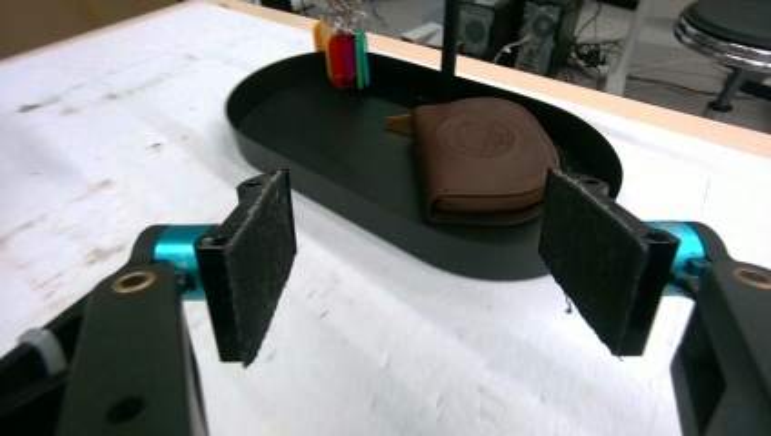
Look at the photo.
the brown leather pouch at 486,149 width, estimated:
0.083 m.
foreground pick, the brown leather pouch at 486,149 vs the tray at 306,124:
The brown leather pouch.
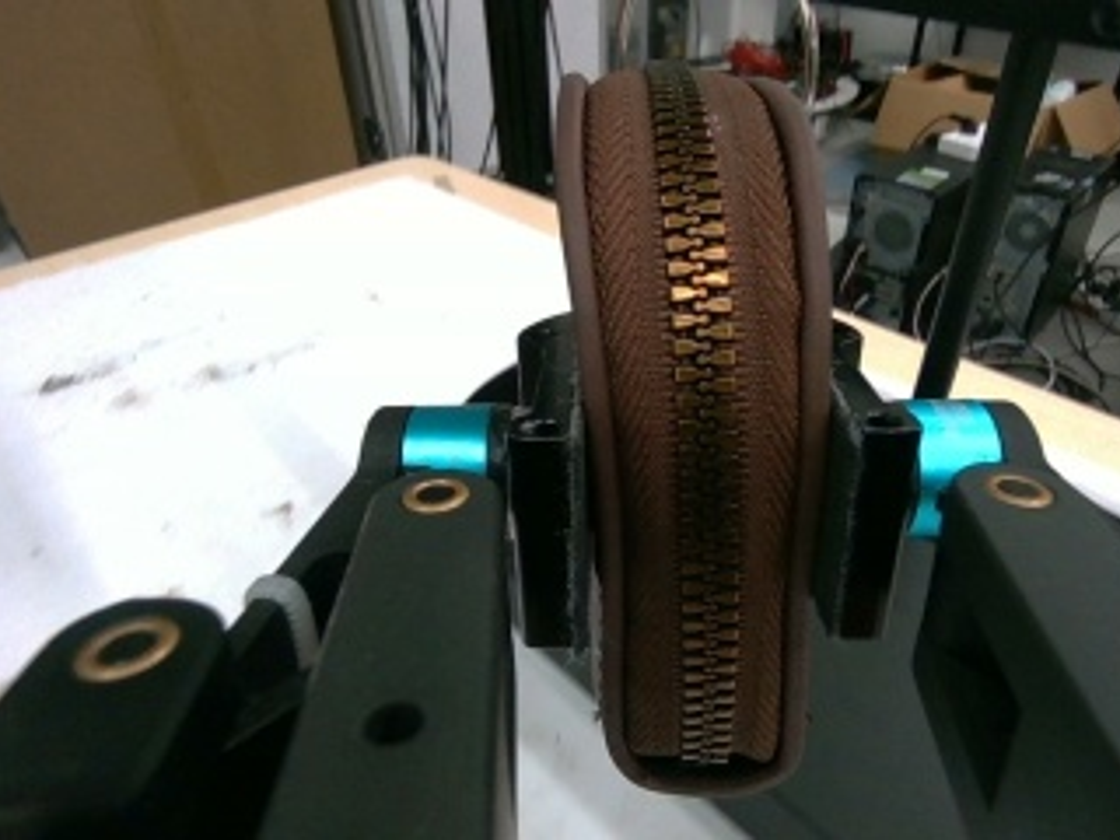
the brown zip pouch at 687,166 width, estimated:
0.029 m.
